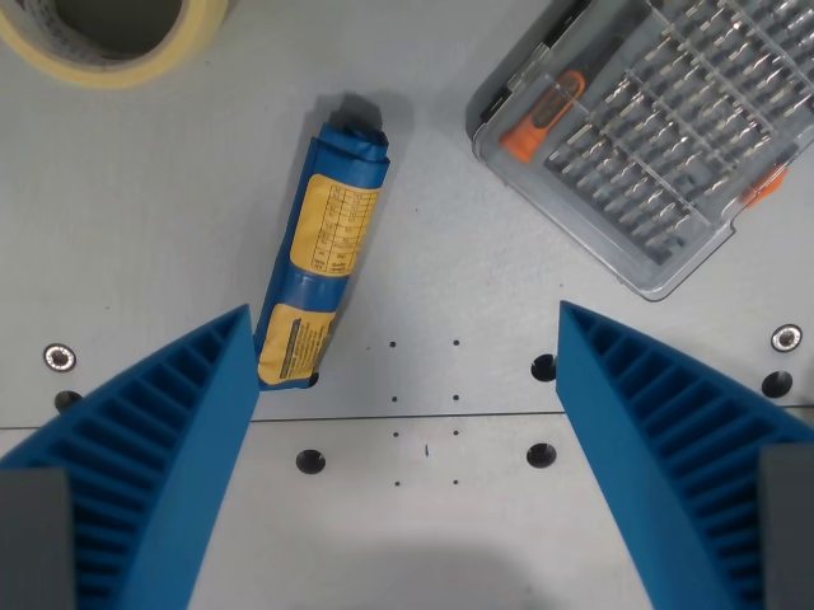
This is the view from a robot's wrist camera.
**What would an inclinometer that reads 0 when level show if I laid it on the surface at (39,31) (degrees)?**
90

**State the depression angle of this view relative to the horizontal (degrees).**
64

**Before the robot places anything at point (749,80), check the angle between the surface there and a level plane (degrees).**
5

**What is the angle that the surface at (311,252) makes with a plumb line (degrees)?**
82

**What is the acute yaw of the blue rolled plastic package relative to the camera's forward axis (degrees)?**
21

